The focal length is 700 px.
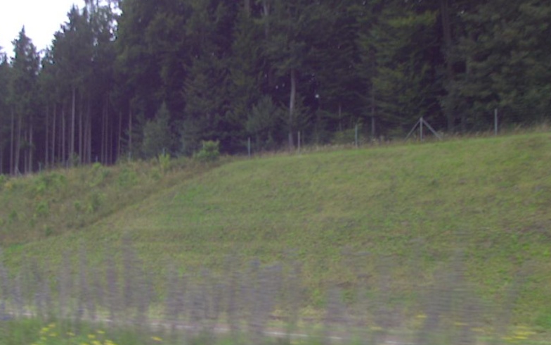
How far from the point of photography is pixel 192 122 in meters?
68.3

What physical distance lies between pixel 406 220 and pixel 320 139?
26.5 meters

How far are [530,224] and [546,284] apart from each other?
229 inches

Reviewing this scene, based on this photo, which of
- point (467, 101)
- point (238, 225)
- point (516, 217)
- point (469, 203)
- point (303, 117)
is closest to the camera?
point (516, 217)

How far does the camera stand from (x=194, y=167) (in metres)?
58.1

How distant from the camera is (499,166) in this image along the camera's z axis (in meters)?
39.6

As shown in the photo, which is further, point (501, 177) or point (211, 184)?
point (211, 184)

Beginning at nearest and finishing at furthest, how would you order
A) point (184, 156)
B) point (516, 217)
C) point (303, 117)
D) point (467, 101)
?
point (516, 217) < point (467, 101) < point (303, 117) < point (184, 156)

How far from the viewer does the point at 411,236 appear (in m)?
33.7

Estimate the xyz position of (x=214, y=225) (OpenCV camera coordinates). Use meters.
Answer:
(-3.77, 3.16, 42.95)

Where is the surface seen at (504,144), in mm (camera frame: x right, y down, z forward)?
(12959, -1417, 43146)

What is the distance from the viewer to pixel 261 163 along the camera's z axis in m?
55.5

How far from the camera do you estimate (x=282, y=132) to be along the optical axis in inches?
2461

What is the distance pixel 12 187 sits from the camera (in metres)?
69.1

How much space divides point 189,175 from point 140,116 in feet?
74.1

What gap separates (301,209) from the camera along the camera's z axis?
136ft

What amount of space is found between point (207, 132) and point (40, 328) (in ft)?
199

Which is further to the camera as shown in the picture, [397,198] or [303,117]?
[303,117]

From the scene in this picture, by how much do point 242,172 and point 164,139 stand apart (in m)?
19.7

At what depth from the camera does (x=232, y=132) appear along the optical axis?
220ft

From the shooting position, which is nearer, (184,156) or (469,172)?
(469,172)

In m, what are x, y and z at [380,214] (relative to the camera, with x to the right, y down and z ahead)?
(5.29, 2.14, 37.28)

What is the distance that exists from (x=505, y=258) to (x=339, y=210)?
1201 centimetres
